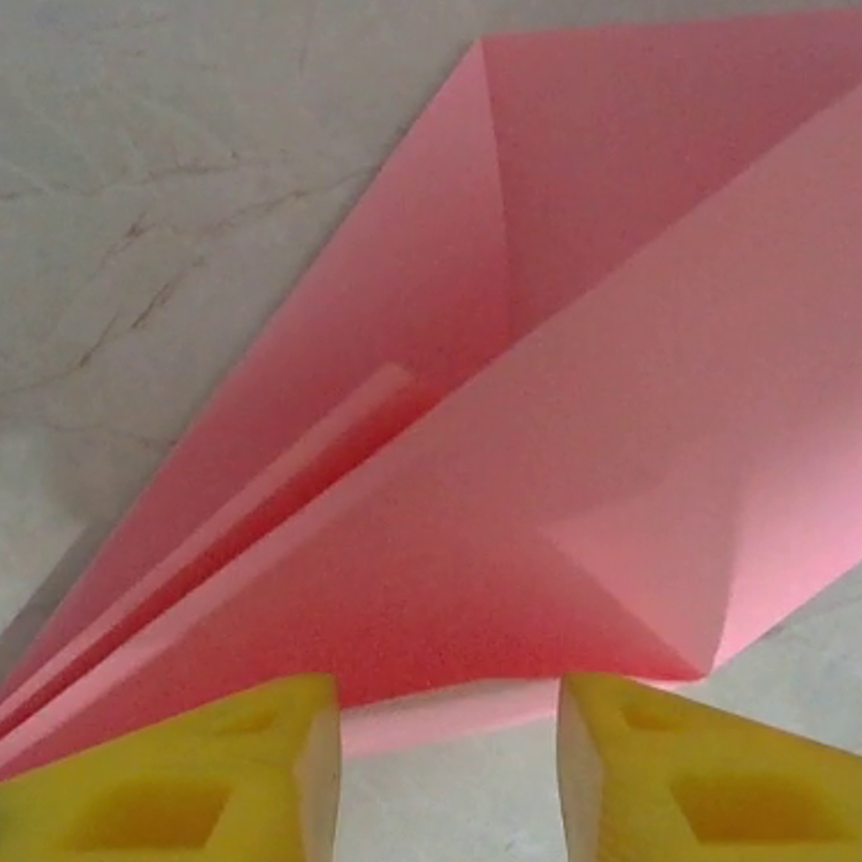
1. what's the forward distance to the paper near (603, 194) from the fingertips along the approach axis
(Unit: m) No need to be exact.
0.07 m
